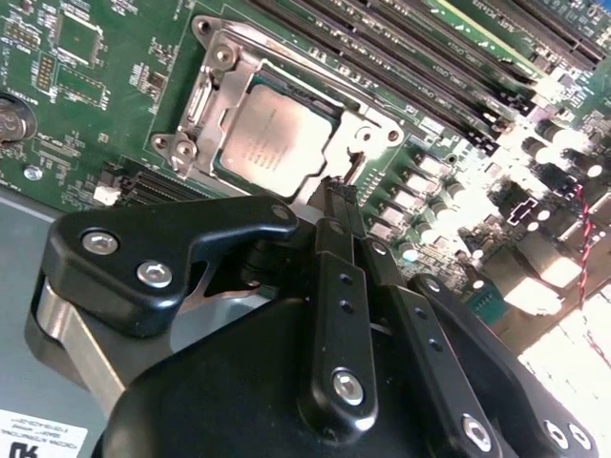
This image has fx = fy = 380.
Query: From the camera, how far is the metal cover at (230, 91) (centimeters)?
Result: Somewhere near 15.9 centimeters.
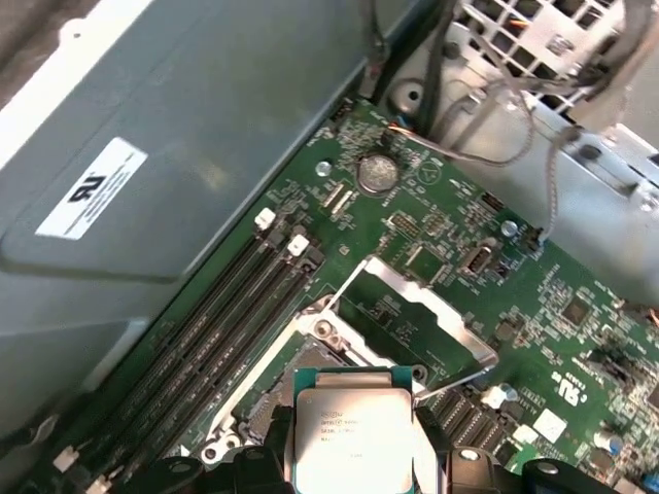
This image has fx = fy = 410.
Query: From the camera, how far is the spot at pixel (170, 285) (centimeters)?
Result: Somewhere near 19.3 centimeters.
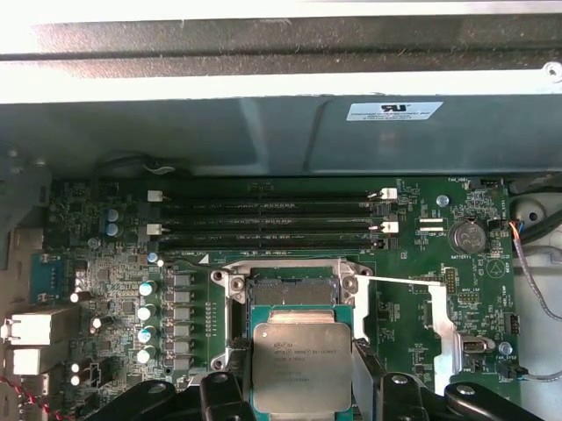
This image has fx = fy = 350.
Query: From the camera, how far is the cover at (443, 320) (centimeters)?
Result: Somewhere near 16.3 centimeters.
